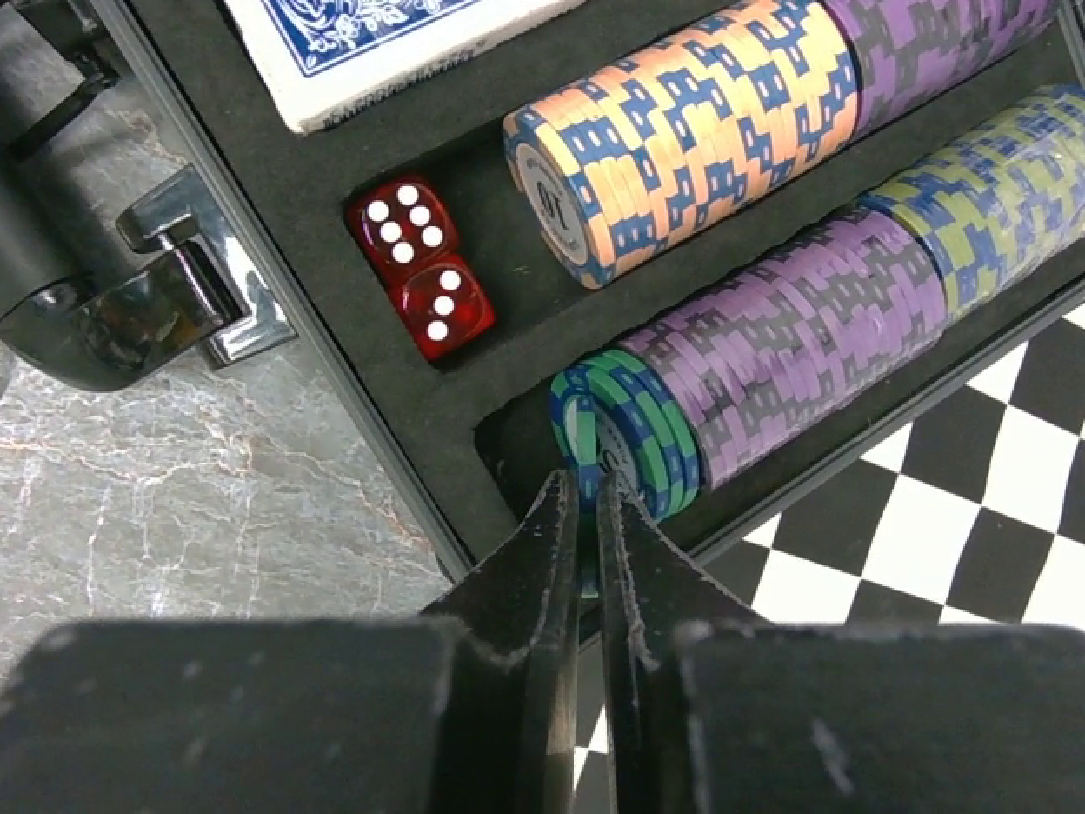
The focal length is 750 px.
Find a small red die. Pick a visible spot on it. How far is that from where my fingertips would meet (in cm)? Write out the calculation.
Where the fingertips would meet: pixel (589, 483), depth ≈ 15.0 cm
Small red die: pixel (440, 301), depth ≈ 15.5 cm
Ahead = object depth − fingertip depth = 15.5 − 15.0 = 0.5 cm
Right of the fingertips ≈ -3.1 cm
Down from the fingertips ≈ -3.7 cm
Distance = √(ahead² + right² + down²) = √(0.5² + (-3.1)² + (-3.7)²) = 4.9 cm
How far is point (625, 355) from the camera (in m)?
0.16
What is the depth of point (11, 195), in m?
0.15
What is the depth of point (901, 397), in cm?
18.9
